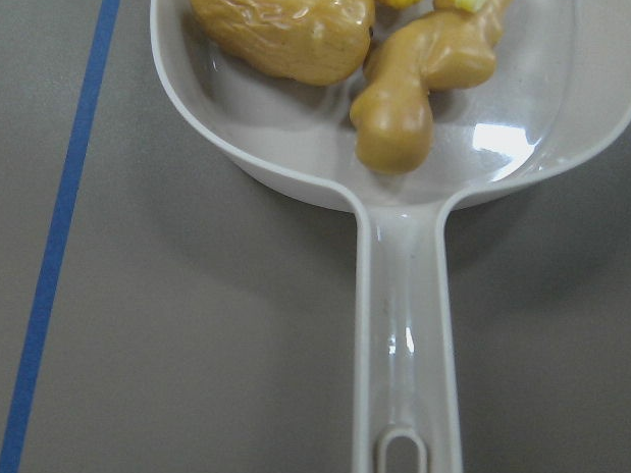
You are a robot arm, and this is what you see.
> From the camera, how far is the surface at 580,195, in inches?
9.3 inches.
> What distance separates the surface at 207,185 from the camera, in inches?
9.4 inches.
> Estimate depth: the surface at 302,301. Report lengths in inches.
8.9 inches.
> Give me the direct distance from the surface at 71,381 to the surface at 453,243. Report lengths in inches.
7.6 inches.
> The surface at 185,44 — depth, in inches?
9.1 inches.
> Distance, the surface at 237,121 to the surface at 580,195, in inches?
6.9 inches.
